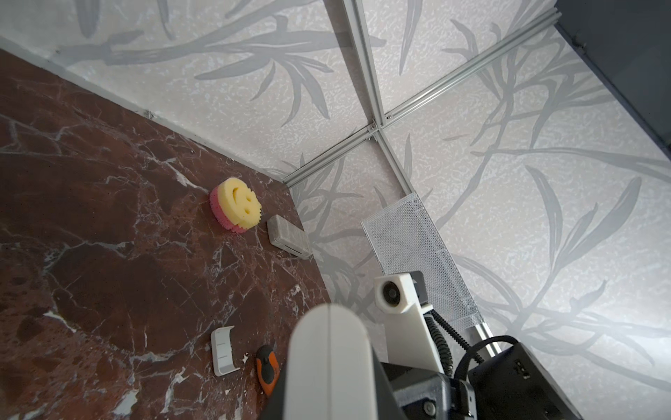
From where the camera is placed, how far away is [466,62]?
2.424ft

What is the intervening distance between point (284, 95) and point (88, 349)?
508 mm

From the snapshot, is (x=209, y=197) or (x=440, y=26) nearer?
(x=209, y=197)

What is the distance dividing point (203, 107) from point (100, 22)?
0.180 metres

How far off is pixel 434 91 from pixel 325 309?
84.6 centimetres

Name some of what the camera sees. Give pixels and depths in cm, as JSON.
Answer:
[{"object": "small white cover", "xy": [224, 350], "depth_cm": 33.1}, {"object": "screwdriver", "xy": [266, 366], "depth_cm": 36.0}]

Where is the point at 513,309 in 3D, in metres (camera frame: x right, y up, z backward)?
(0.491, -0.256, -0.643)

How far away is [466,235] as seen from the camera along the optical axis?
2.301ft

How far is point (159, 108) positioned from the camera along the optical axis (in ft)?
1.426

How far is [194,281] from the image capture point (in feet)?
1.114

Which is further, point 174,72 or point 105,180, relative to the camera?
point 174,72

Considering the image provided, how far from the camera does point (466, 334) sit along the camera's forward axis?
25.95 inches

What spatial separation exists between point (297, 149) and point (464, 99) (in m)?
0.555

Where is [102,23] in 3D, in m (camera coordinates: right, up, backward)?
(-0.303, 0.227, -0.307)

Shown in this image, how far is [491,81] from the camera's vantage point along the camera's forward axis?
73.3 cm

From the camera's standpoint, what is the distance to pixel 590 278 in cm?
60.4

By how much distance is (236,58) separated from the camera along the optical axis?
42.5cm

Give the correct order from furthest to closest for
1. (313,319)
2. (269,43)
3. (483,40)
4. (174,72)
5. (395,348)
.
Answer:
1. (483,40)
2. (269,43)
3. (174,72)
4. (395,348)
5. (313,319)
